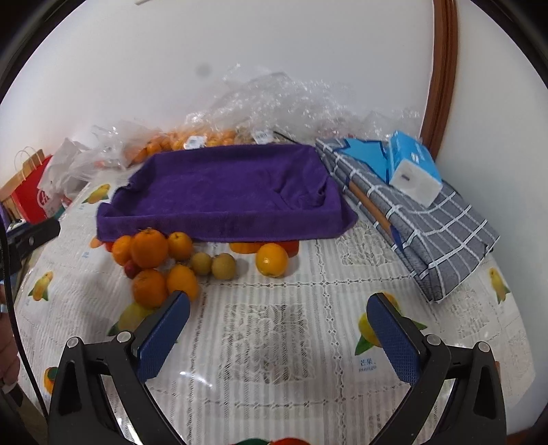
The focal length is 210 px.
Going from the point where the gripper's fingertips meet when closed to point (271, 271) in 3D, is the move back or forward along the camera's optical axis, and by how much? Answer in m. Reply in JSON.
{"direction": "forward", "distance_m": 0.075}

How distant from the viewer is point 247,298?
0.20 meters

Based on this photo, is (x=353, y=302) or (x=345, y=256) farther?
(x=345, y=256)

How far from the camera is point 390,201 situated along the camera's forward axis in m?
0.24

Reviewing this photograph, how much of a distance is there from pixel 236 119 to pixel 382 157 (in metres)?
0.34

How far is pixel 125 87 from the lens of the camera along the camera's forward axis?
0.37 metres

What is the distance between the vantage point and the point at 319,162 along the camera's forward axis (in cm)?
32.6

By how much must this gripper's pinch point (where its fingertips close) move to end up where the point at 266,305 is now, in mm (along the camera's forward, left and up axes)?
(64, 12, -33)

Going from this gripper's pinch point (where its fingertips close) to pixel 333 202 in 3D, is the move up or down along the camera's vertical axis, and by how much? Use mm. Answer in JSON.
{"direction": "up", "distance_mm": 75}

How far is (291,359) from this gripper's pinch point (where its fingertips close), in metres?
0.07

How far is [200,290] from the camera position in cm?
20.3

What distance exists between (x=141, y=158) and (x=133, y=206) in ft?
0.70

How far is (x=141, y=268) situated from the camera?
0.20 metres

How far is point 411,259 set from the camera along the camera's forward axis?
0.681ft

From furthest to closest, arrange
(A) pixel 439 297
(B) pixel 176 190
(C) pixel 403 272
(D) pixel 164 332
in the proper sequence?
(B) pixel 176 190
(C) pixel 403 272
(A) pixel 439 297
(D) pixel 164 332

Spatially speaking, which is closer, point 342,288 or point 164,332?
point 164,332

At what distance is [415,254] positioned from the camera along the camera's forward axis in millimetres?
206

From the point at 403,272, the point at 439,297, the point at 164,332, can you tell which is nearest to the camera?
the point at 164,332

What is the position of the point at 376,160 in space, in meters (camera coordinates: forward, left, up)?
(0.348, -0.183, 0.136)

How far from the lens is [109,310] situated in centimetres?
16.8

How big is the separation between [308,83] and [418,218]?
0.41 meters

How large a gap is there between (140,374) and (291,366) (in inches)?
5.12

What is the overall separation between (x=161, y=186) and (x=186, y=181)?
0.05m

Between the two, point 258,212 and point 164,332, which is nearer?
point 164,332

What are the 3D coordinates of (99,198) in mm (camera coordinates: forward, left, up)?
(321, 376, 73)

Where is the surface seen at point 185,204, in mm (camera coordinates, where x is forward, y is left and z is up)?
(295, 140, 43)

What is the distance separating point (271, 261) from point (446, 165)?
60.3 centimetres
